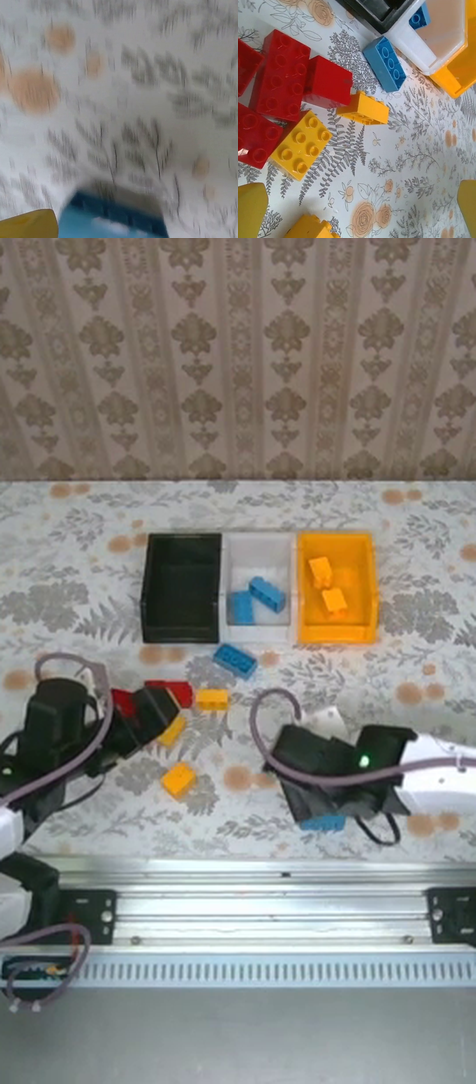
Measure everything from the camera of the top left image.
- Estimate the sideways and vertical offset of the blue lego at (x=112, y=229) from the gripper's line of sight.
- Left by 22 mm; down by 41 mm
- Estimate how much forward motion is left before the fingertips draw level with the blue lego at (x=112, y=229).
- 32 mm
